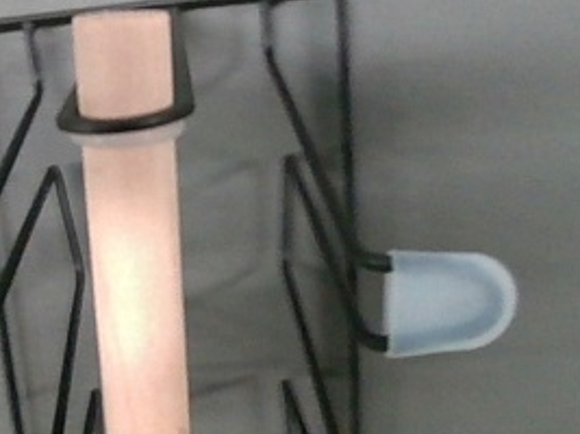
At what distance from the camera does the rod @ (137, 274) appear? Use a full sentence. From where the picture was taken, the rod @ (137, 274) is about 120 mm away.
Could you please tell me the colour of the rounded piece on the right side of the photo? Pale blue
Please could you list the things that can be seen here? There is a black wire rack, a pale peach rod held in a dark loop, and a pale blue rounded cap.
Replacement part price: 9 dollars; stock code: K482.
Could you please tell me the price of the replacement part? The replacement part costs 9 dollars.
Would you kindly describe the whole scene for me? A black wire rack stands in front of a plain grey background. A long, pale peach rod runs vertically through a dark loop on the left, and a pale blue, rounded cap covers the ends of two wires on the right.
